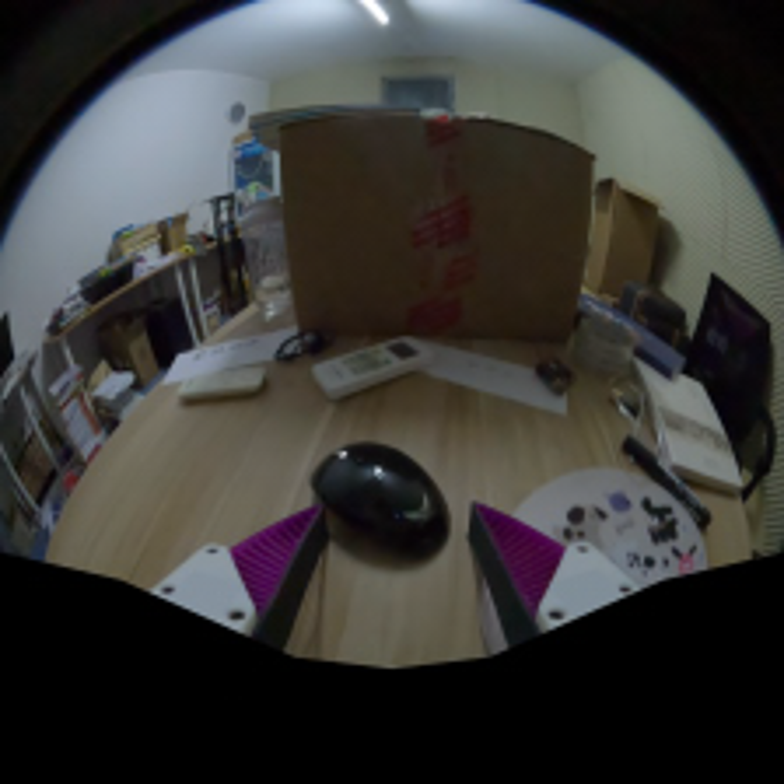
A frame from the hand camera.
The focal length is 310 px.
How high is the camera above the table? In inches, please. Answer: 7.5
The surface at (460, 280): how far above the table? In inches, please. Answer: 3.5
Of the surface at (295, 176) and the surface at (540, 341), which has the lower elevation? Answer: surface at (540, 341)
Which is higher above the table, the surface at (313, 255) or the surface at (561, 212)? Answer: surface at (561, 212)
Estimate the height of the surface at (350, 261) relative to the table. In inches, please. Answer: 4.4
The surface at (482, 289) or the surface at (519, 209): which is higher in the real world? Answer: surface at (519, 209)
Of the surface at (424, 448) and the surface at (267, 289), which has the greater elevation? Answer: surface at (267, 289)
